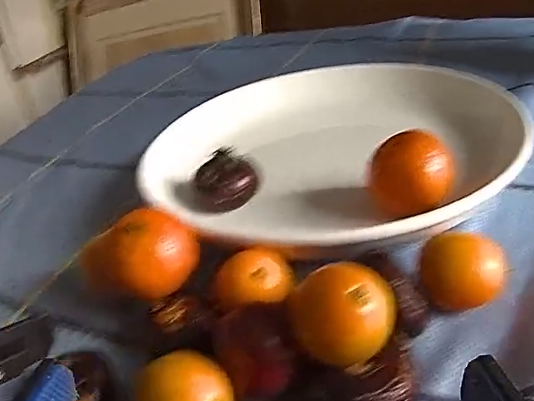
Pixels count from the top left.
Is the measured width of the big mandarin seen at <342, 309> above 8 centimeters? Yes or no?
No.
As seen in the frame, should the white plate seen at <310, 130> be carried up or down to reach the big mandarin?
down
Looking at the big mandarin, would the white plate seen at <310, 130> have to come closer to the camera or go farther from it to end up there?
closer
